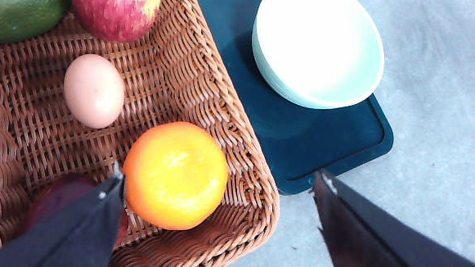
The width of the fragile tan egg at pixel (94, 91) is 4 cm.
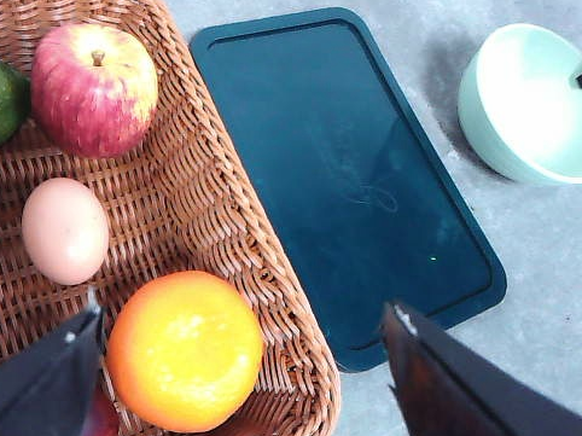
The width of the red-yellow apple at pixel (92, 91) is 7 cm.
